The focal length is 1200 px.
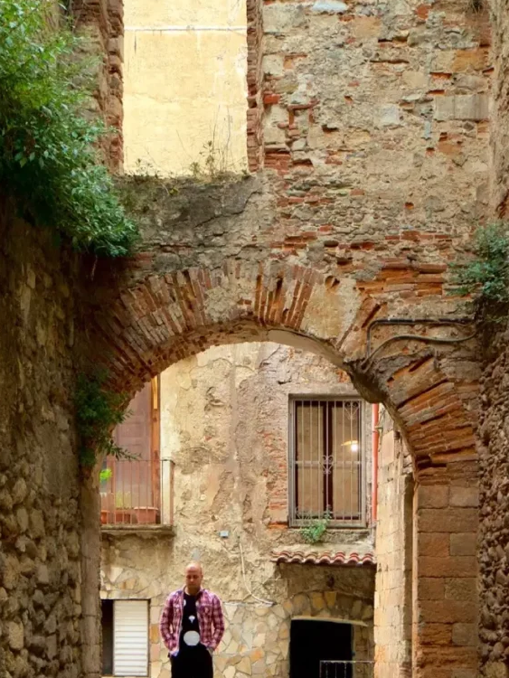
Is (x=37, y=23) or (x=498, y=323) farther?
(x=498, y=323)

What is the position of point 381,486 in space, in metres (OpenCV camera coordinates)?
(1.25, 1.45, 11.69)

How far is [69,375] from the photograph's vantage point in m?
6.95

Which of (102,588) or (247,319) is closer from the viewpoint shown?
(247,319)

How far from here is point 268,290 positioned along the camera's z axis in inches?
296

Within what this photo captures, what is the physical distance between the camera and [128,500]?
50.1 feet

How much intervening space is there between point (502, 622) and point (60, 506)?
2530 millimetres

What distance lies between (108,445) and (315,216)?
1944mm

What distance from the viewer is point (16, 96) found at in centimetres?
506

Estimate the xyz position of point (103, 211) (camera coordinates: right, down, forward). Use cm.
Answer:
(-87, -73, 693)

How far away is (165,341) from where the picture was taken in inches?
295

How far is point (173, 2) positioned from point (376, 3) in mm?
8746

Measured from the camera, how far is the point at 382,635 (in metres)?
11.2

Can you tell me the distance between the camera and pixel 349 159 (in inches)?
305

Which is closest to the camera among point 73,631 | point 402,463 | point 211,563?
point 73,631

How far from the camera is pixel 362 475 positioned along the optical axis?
15.0m

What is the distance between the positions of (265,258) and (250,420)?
7683mm

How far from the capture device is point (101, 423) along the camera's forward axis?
7.15 metres

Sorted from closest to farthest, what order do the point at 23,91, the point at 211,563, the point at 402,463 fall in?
1. the point at 23,91
2. the point at 402,463
3. the point at 211,563

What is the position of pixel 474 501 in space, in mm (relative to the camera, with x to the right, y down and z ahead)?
(1326, 979, 7199)

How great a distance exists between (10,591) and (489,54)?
4.61 metres

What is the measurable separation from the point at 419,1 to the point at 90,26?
7.09ft

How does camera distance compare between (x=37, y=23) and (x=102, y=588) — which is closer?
(x=37, y=23)
